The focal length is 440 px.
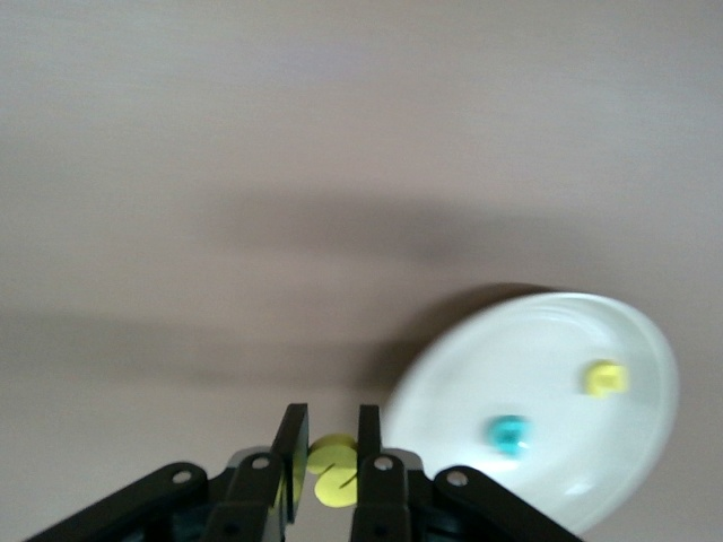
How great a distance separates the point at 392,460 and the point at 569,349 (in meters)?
0.209

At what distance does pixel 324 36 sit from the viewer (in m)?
0.207

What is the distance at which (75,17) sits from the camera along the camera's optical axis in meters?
0.187

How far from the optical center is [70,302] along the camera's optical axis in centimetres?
22.2

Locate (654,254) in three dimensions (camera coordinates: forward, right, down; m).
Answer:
(0.280, 0.187, -0.012)

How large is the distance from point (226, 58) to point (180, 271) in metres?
0.107

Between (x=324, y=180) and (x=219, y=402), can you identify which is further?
(x=219, y=402)

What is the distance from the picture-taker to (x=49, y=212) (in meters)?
0.208

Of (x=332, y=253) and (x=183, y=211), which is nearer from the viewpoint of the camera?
(x=183, y=211)

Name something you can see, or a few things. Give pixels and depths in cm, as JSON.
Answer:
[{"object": "beige plate", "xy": [543, 339], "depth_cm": 27.8}]

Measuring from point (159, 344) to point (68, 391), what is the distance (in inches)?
2.20

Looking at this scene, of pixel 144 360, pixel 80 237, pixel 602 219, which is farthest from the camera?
pixel 602 219

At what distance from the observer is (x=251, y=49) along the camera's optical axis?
20.3 cm

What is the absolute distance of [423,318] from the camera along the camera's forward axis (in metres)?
0.262

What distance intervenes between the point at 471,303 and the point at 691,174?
0.158m

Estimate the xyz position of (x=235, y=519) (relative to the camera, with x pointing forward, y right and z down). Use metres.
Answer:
(0.090, -0.027, 0.051)

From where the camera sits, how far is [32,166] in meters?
0.201

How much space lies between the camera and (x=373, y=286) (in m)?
0.250
